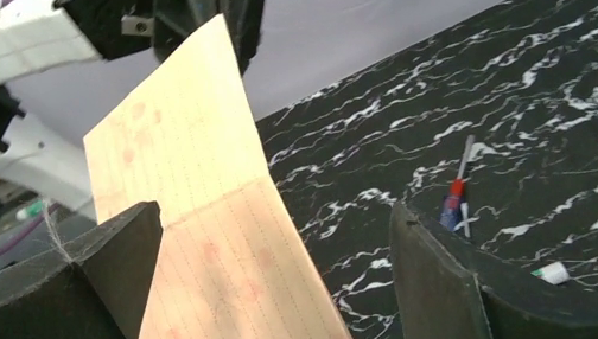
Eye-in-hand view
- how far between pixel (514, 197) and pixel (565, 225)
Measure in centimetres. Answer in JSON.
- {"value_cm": 7}
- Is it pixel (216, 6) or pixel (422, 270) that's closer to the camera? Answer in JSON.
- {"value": "pixel (422, 270)"}
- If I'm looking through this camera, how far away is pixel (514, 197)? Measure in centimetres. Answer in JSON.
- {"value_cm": 61}
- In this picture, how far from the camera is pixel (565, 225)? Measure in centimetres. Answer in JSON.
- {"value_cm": 56}
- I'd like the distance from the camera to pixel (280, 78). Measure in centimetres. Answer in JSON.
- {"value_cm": 90}
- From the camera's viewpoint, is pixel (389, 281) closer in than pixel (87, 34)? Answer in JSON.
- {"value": false}
